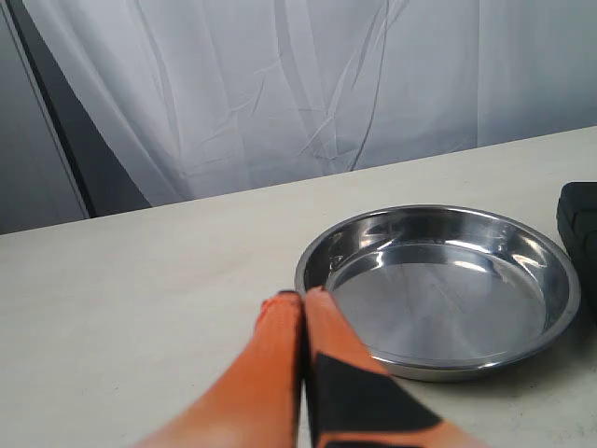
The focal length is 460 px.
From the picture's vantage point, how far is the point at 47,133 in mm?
788

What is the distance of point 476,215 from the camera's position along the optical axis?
1.603 ft

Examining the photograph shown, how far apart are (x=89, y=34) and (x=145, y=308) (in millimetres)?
454

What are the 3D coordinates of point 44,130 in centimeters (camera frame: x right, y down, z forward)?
(-42.7, -12.4, 78.5)

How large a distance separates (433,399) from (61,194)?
29.31 inches

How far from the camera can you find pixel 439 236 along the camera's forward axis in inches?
19.98

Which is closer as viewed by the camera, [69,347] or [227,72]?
[69,347]

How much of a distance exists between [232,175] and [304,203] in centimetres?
20.6

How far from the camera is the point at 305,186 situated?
2.399ft

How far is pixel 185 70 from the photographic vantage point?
0.73 meters

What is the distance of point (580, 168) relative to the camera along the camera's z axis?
653mm

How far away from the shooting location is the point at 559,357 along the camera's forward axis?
36.6 centimetres

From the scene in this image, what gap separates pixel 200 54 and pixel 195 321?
445 millimetres

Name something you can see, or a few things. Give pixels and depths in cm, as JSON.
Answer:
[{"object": "dark vertical panel", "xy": [52, 141], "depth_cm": 79.4}, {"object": "case", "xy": [580, 219], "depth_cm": 42.5}]

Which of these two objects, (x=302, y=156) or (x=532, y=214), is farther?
(x=302, y=156)

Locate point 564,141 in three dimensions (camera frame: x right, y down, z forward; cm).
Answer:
(42.9, -9.9, 74.3)

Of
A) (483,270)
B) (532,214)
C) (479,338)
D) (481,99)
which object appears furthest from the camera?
(481,99)

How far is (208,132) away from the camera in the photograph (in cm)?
78.4
